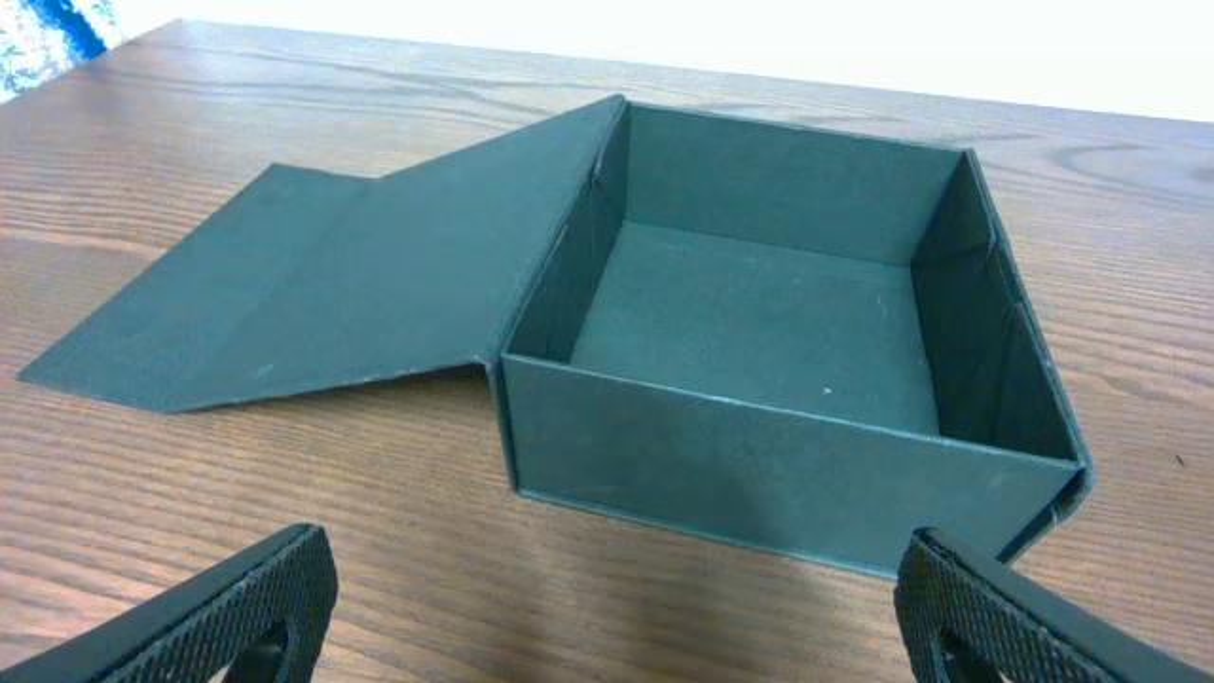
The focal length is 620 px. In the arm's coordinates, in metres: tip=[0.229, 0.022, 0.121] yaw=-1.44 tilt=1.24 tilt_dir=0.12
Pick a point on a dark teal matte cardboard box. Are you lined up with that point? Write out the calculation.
Dark teal matte cardboard box: at (723, 285)
Where the gripper would land if lowered vertically: below the image
Error right in the image ≈ 0.069 m
Error up in the image ≈ 0.224 m
Image right, in the arm's axes = (cos(yaw), sin(yaw)) = (cos(-1.44), sin(-1.44)) = (0.130, -0.991)
Image up, in the arm's axes = (-sin(yaw), cos(yaw)) = (0.991, 0.130)
Move = error right × image right + error up × image up = 0.069 × (0.130, -0.991) + 0.224 × (0.991, 0.130) = (0.231, -0.039) m
Goal = tip + move = (0.229, 0.022) + (0.231, -0.039) = (0.460, -0.017) m
Distance to move = √(0.231² + (-0.039)²) = 0.234 m
Lined up (within 0.02 m)? 0.234 ≥ 0.02, so no
